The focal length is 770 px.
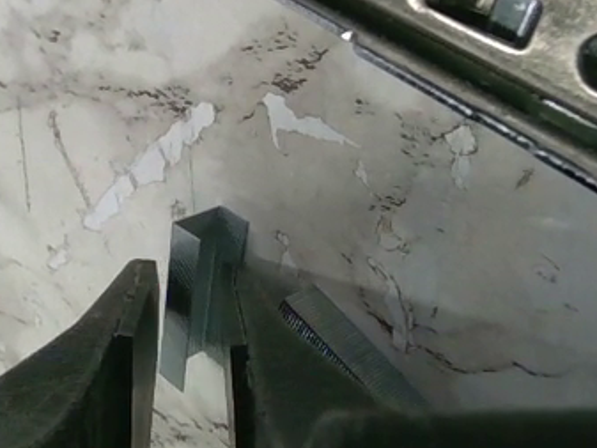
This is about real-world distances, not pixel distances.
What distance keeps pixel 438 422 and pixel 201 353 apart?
0.138 meters

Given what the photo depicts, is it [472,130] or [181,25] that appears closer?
[472,130]

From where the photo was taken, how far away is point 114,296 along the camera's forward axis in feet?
0.392

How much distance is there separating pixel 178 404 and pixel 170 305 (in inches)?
1.36

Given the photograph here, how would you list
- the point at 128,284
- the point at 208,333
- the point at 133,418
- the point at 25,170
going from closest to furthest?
the point at 133,418 < the point at 128,284 < the point at 208,333 < the point at 25,170

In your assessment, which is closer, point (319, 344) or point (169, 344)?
point (319, 344)

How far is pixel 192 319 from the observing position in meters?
0.155

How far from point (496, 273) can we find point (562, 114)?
4.5cm

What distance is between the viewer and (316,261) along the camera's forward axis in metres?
0.138

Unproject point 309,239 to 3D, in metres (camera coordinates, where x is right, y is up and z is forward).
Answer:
(0.001, -0.003, 0.138)

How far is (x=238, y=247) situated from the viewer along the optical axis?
151 millimetres

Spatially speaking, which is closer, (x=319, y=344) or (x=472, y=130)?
(x=472, y=130)

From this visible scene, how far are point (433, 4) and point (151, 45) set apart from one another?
0.284ft

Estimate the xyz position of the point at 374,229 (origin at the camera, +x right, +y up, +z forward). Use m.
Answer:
(0.012, -0.001, 0.127)

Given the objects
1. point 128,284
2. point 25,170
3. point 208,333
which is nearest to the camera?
point 128,284

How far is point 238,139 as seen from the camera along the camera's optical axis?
14.3 cm

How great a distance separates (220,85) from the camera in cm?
14.2

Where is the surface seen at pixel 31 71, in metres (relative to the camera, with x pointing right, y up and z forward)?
(-0.068, 0.038, 0.187)

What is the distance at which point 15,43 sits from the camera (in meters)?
0.188

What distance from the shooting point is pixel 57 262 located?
0.203 m

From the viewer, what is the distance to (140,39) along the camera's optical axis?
6.05 inches

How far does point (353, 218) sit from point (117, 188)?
6.8 centimetres
